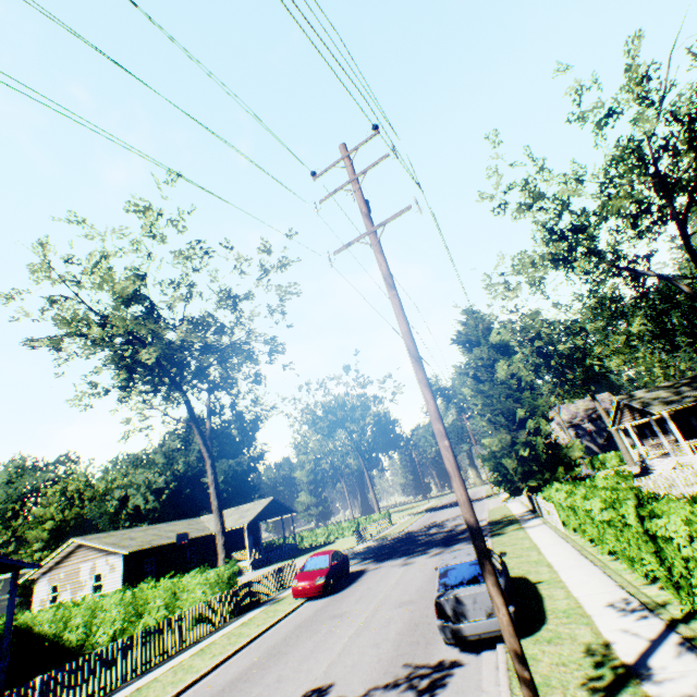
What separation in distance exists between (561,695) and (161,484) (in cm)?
5697

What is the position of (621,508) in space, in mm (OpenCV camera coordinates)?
(6899, 4034, 8812)

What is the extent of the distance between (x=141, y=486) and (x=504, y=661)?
63.4 m

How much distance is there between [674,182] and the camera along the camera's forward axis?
18.3 metres

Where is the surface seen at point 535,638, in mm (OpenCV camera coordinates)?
(4003, 6220, 7469)

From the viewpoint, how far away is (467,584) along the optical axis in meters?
8.41

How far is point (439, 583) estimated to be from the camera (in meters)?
8.85

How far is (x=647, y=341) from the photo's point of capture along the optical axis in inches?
1813

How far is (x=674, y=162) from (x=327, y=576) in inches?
1147

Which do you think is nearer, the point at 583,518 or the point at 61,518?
the point at 583,518

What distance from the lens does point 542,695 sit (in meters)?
5.64

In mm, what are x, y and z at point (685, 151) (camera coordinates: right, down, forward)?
(18543, -10814, 19172)

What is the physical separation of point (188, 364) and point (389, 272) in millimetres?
20866

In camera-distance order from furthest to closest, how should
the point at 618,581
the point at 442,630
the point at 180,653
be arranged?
1. the point at 180,653
2. the point at 618,581
3. the point at 442,630

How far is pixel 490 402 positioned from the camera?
25.7 metres

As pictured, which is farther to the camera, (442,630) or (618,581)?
(618,581)

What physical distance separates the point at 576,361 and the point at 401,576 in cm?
4157

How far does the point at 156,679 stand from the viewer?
36.3 feet

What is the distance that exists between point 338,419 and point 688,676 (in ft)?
150

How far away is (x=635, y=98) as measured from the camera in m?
19.3

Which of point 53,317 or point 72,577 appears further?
point 72,577

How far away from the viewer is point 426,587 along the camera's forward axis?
13750 mm

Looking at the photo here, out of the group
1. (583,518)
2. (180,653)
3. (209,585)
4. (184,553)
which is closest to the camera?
(180,653)
